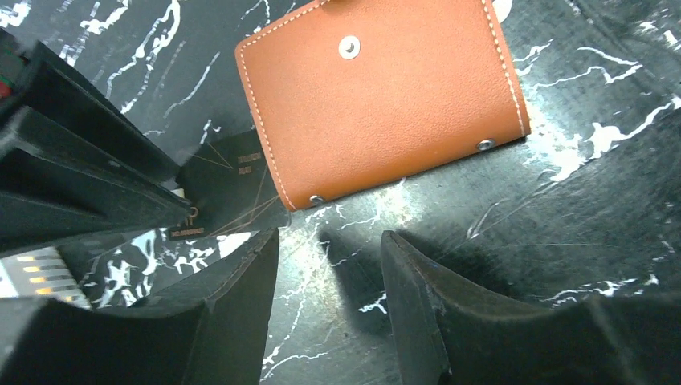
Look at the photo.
1. camera to pixel <568, 54> distance pls
(in cm) Roughly is fine.
13cm
2. Distance to pixel <173, 201> exceeds distance to pixel <408, 124> by how much, in cm? Roughly is fine.
3cm
3. Which is more close to camera, pixel <180, 271> or pixel <666, 255>?
pixel <666, 255>
4. does pixel <630, 88> exceed 17cm in distance from the camera
True or false?
false
5. Pixel <83, 103> is how far from the camera, in cm? Roughly is fine.
16cm
